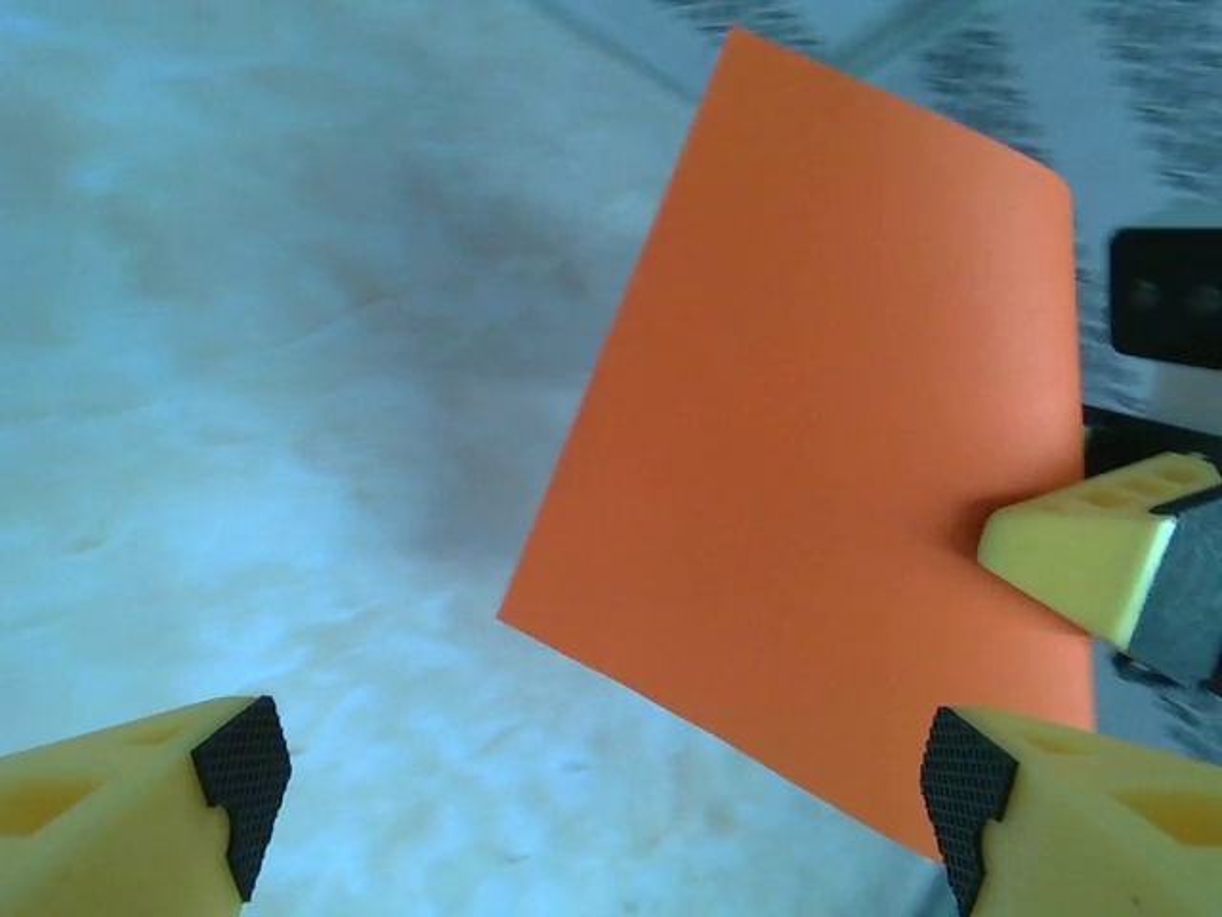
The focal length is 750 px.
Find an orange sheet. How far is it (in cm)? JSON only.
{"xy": [837, 371], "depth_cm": 19.5}
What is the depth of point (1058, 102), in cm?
66.1
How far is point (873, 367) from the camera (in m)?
0.194
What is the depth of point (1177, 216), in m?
0.219
